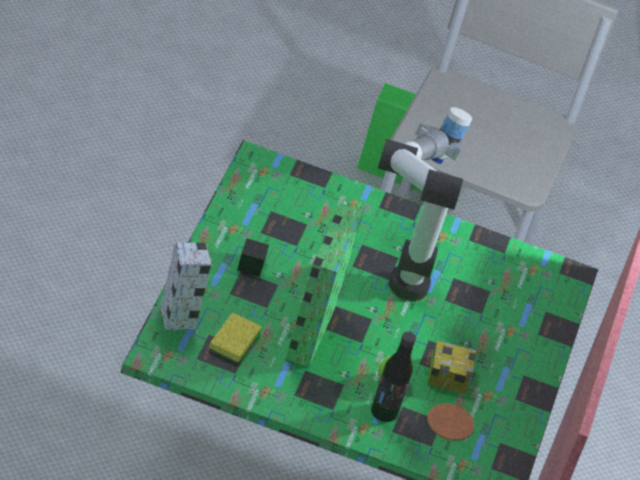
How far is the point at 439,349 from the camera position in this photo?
531.9 centimetres

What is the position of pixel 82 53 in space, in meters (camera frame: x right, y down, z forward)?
(-0.699, -0.549, 7.233)

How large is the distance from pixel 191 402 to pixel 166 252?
549 millimetres

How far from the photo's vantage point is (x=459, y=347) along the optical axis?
5336mm

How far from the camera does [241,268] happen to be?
17.846 feet

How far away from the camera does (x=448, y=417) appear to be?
206.52 inches

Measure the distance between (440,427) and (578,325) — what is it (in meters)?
0.505

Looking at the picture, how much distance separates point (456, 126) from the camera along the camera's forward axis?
5.670 m

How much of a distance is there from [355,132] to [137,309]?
1053mm

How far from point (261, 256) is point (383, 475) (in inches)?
41.68

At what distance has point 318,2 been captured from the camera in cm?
764.9

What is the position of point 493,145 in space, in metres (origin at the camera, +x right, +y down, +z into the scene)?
(0.464, -0.253, 6.582)

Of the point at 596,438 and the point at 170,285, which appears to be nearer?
the point at 170,285

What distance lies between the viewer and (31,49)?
23.616ft

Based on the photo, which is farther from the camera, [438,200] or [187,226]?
[187,226]

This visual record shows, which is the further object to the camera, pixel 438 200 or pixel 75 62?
pixel 75 62

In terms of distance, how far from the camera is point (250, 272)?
544.2cm
